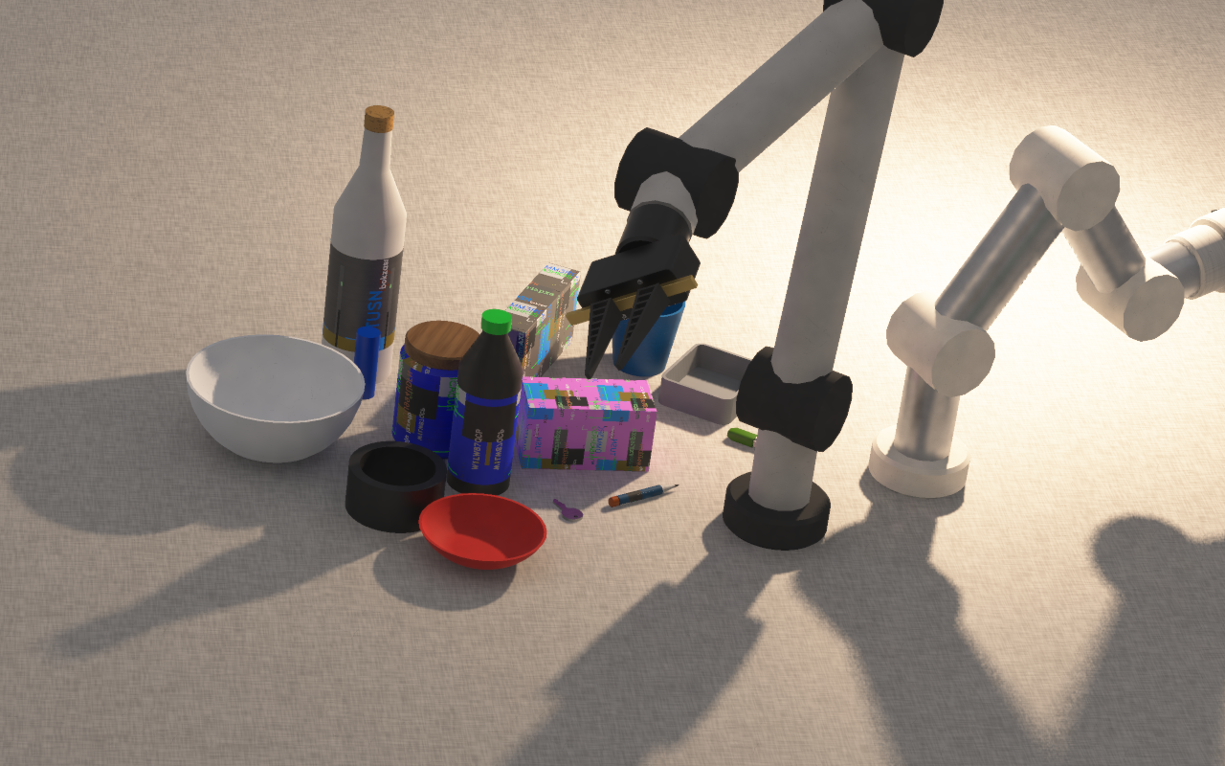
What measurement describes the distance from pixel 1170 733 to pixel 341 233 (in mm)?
998

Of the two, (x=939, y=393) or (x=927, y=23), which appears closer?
(x=927, y=23)

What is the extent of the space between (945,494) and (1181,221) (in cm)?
80.0

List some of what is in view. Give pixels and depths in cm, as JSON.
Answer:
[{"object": "tray", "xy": [704, 383], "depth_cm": 409.2}, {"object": "bowl", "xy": [274, 395], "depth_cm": 392.7}]

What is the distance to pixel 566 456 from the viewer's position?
12.780ft

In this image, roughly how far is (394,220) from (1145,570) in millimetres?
846

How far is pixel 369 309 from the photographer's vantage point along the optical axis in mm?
3962

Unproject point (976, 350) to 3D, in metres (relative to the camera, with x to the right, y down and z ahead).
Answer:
(0.370, -0.033, 3.872)

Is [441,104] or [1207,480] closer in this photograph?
[1207,480]

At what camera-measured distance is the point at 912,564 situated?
3821 mm

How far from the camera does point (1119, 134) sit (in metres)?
4.79

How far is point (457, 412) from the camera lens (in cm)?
380.7

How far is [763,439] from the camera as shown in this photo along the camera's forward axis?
12.434ft

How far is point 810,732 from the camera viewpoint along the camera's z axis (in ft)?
11.60

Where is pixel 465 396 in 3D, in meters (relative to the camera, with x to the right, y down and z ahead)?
(-0.146, 0.014, 3.789)

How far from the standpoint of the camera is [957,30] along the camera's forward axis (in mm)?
5022

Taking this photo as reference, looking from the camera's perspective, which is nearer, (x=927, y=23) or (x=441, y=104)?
(x=927, y=23)

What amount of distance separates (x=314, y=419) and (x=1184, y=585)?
0.89 m
